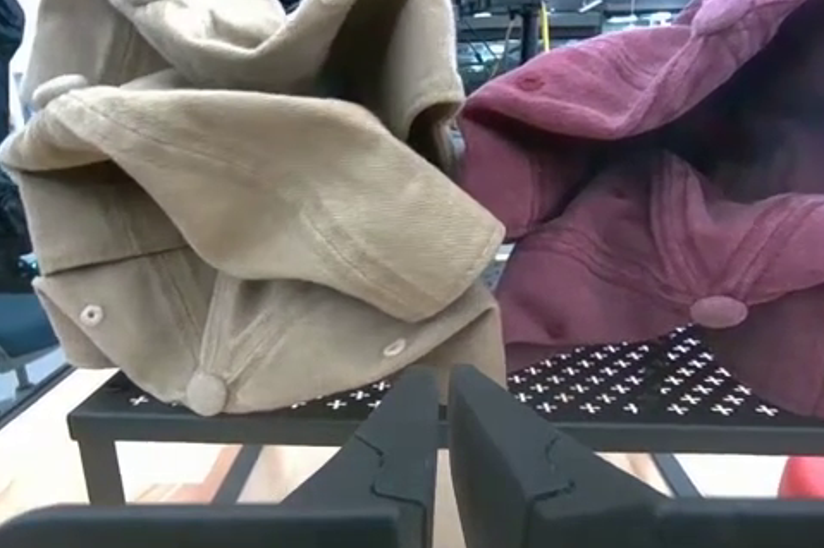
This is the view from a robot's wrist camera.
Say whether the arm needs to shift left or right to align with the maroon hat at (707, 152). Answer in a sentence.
Relative to my fingers, the maroon hat at (707, 152) is on my right.
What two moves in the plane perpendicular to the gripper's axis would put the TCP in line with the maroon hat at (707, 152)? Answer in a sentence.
To center the maroon hat at (707, 152) on the tool axis, the gripper moves 138 millimeters right and 25 millimeters up.
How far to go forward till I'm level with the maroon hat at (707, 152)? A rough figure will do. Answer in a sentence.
The forward offset of the maroon hat at (707, 152) from the gripper's fingertips along the gripper's pointing direction is 175 millimeters.
